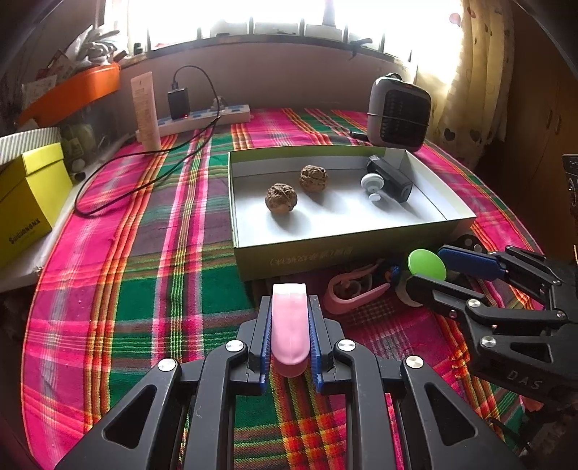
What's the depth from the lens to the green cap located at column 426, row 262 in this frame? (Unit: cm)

I'd estimate 13.1 cm.

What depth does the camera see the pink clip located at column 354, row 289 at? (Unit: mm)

Approximately 142 mm.

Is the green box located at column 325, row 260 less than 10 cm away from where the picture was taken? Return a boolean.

False

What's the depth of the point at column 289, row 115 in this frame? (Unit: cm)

Approximately 45.2 cm.

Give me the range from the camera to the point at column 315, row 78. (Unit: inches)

About 19.5 in from the camera.

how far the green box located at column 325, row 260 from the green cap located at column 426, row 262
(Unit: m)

approx 0.072 m

